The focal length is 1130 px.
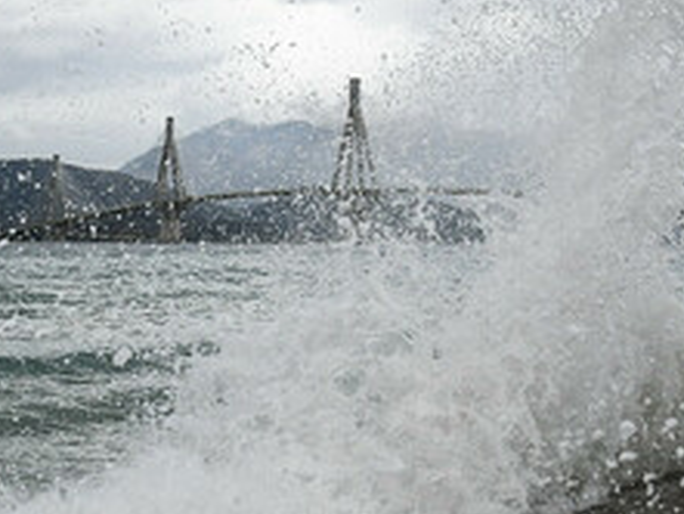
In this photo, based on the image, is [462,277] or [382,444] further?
[462,277]

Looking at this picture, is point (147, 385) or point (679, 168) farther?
point (147, 385)

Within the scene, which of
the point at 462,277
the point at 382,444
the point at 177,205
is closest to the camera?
the point at 382,444

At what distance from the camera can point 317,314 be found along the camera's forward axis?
7909mm

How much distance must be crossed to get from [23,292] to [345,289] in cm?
2257

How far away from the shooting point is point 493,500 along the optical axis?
6712mm

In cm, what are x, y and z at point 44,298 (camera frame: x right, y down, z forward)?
(-707, 100, 2645)

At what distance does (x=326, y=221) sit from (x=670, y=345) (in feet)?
9.24

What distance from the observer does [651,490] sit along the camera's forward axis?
7574 millimetres

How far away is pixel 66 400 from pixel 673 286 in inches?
231

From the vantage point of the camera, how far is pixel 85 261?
55.6 meters

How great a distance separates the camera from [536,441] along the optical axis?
738cm

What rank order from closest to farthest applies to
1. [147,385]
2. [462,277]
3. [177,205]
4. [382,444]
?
[382,444]
[462,277]
[147,385]
[177,205]

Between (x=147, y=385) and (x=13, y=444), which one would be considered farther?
(x=147, y=385)

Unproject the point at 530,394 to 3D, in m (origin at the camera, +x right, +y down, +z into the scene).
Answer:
(1.26, 0.93, 7.75)

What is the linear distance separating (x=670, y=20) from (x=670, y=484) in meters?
3.67

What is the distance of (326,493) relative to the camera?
6.41 metres

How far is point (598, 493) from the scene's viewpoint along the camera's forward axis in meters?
7.45

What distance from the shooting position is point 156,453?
7.71 meters

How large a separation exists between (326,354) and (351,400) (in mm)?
521

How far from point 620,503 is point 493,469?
0.89 metres

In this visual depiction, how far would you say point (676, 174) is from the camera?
8.62 metres

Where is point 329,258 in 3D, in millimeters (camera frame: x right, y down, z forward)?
(-103, 13, 8615)
